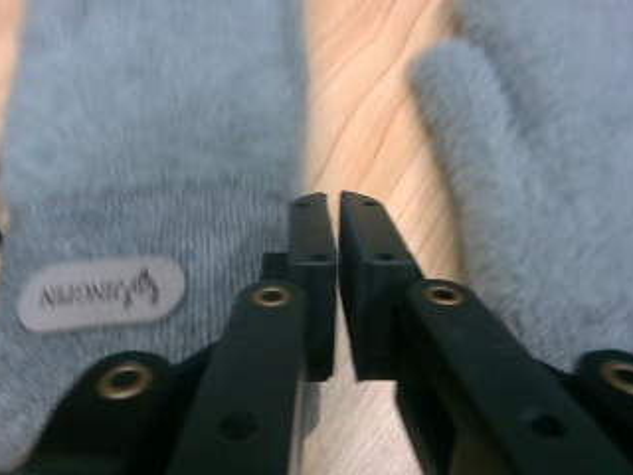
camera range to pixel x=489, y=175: 14.3 cm
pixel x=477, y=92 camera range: 15.5 cm
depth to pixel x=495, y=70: 15.9 cm
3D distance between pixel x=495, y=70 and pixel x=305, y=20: 7.9 cm
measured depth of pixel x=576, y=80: 14.8 cm
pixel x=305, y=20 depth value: 18.0 cm
